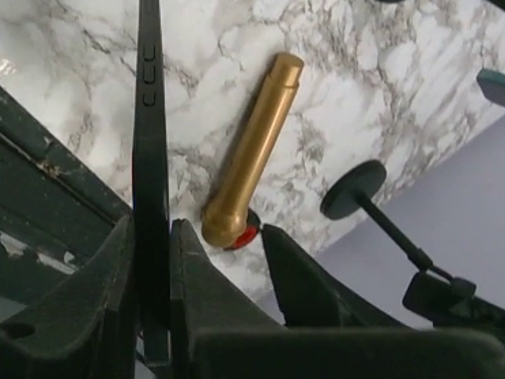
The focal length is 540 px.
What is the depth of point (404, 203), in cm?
94.8
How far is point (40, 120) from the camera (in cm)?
39.0
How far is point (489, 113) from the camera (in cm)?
88.2
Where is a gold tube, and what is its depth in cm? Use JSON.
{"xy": [223, 225], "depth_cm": 57.1}
